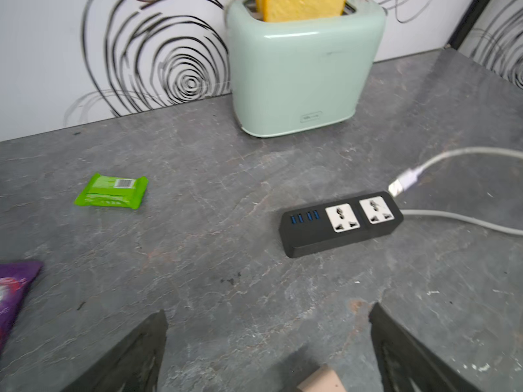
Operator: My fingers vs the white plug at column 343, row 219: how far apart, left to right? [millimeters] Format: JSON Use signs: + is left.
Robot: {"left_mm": -99}
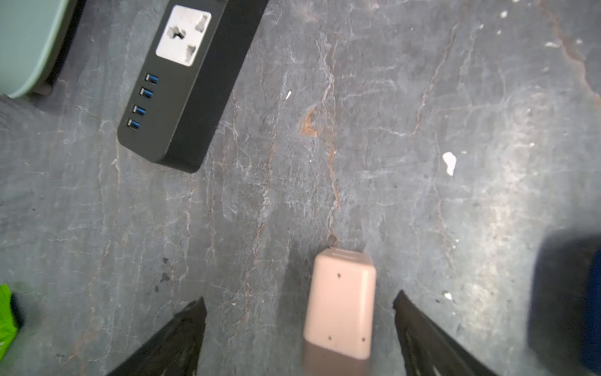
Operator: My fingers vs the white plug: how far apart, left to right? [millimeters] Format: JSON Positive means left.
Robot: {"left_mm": 71}
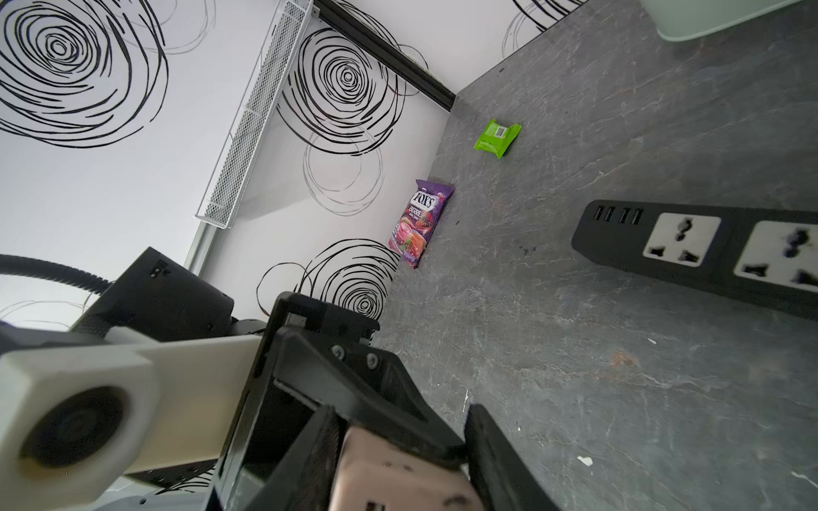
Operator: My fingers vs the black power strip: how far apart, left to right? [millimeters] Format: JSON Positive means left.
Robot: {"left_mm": -205}
